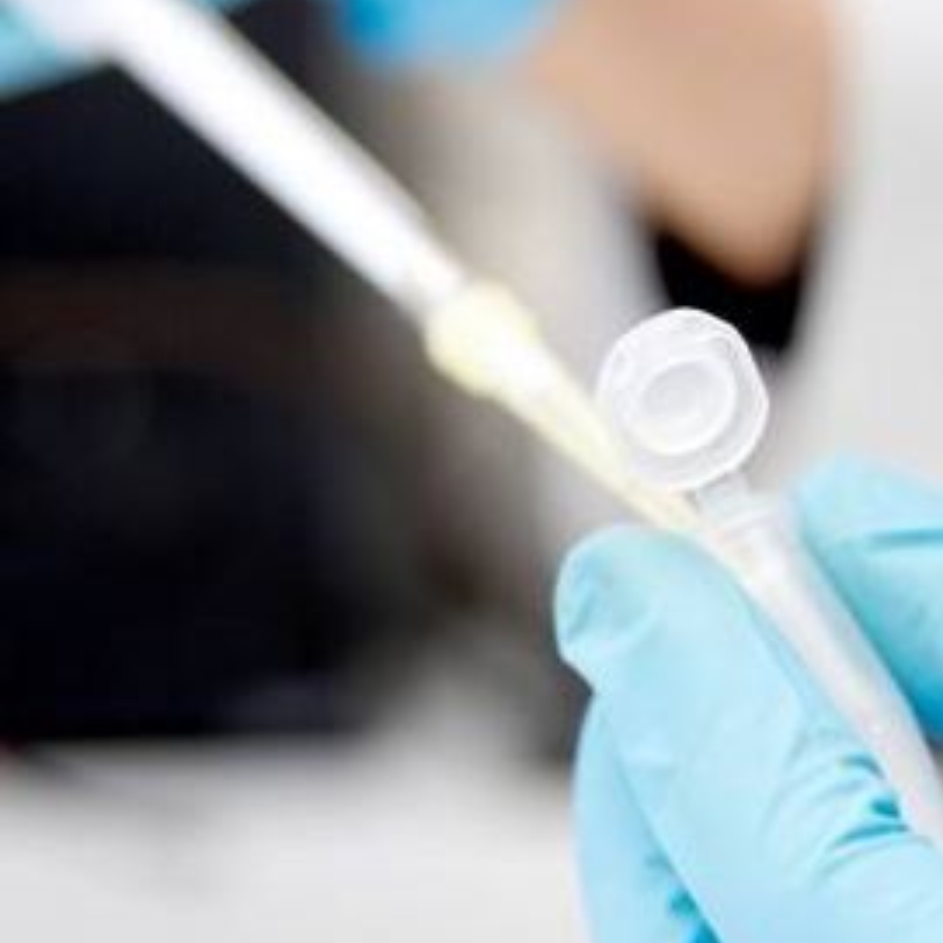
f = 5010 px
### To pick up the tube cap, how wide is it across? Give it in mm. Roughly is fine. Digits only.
12

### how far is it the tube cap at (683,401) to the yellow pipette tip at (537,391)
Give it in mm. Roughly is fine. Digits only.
46

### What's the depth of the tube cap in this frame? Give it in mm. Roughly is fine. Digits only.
339

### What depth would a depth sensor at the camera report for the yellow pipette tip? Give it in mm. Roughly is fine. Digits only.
383

